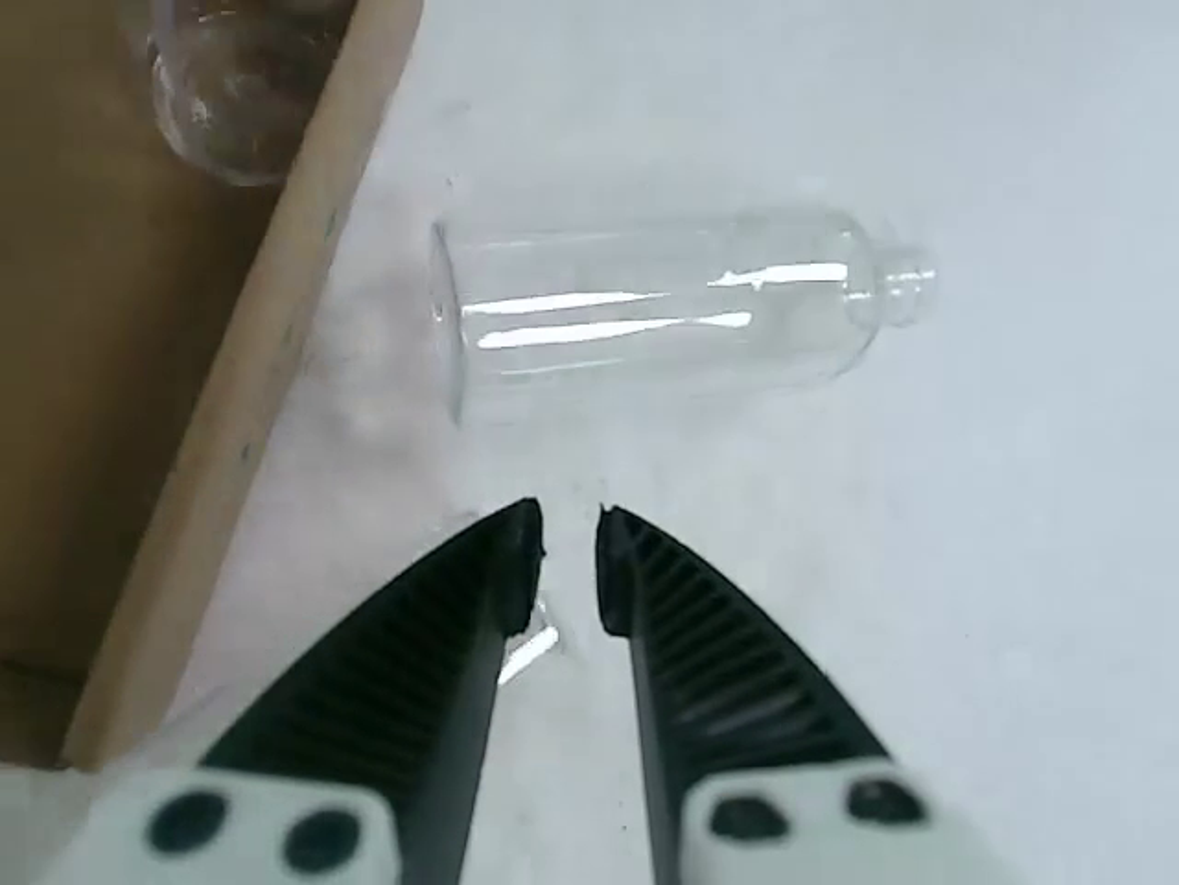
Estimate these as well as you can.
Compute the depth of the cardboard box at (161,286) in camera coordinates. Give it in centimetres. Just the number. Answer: 18.4
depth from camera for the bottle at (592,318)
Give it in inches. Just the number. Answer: 8.5
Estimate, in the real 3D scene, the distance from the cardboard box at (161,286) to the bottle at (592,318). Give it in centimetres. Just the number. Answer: 10.0
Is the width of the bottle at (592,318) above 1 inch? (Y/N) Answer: Y
